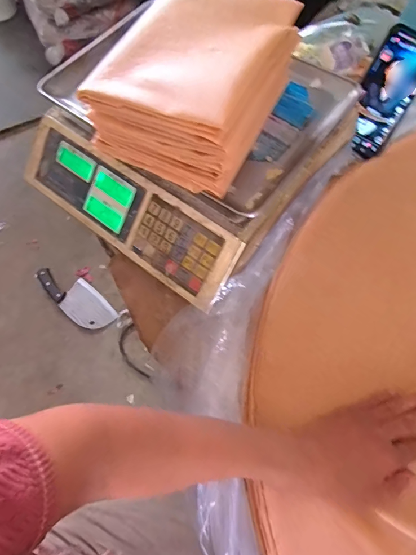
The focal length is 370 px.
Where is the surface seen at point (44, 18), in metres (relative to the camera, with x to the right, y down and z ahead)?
(-0.514, -0.813, 1.175)

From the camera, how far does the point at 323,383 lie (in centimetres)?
42.6

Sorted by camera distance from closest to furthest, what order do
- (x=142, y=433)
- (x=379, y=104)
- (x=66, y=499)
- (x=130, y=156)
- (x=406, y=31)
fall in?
(x=66, y=499)
(x=142, y=433)
(x=130, y=156)
(x=406, y=31)
(x=379, y=104)

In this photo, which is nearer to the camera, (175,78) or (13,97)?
(175,78)

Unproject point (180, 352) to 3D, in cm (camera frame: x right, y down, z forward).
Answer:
(-3.3, 8.8, 44.1)

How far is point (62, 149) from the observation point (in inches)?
19.23

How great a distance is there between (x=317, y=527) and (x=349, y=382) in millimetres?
147

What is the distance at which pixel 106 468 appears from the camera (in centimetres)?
29.1

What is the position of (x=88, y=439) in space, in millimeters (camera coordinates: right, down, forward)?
(-91, 123, 287)

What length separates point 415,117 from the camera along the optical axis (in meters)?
0.502

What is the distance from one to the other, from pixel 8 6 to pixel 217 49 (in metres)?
1.586

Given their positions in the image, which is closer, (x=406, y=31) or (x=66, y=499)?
(x=66, y=499)

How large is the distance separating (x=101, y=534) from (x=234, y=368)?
0.806 ft

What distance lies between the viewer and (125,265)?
524 mm

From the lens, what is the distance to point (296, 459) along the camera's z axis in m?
0.352

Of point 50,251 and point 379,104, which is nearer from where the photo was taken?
point 379,104

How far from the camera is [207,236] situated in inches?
16.18

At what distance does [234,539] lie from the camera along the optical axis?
376 millimetres

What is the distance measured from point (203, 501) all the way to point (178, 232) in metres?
0.286

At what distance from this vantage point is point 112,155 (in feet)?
1.374

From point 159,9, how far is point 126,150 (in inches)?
6.09

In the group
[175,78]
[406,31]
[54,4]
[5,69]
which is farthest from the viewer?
[5,69]

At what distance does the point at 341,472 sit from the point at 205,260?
0.249m
